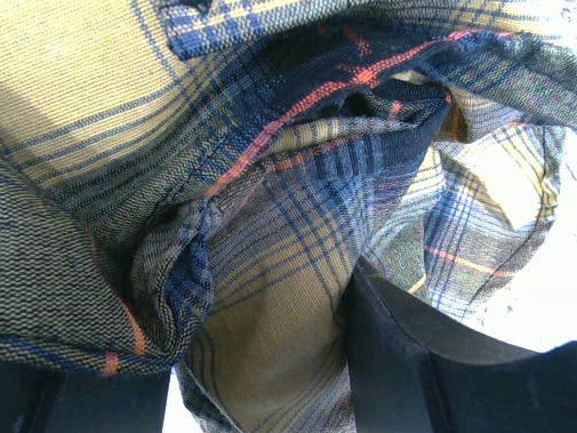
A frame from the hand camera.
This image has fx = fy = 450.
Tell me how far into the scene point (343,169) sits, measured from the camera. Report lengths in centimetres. About 10.1cm
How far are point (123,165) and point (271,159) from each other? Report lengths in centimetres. About 3.0cm
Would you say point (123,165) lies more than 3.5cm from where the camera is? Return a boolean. True
